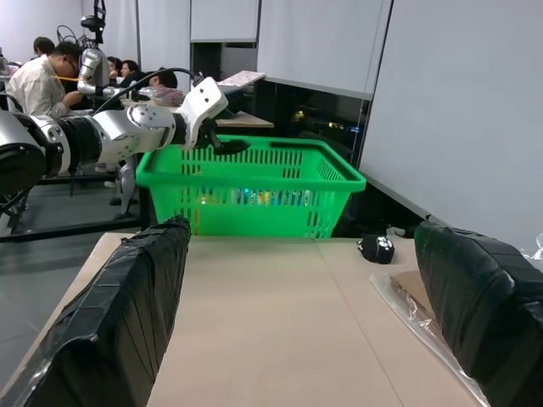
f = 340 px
Estimate the true distance between pixel (x=350, y=279) and pixel (x=398, y=326). Report lengths in mm. No need to be exact. Leave out the unit. 112
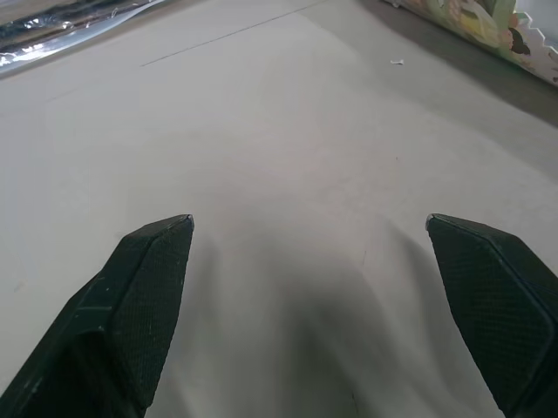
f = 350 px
Estimate the true distance between pixel (x=258, y=27) and pixel (x=196, y=174). Report lengths in mm. No need to be exact. Leave out the unit. 155
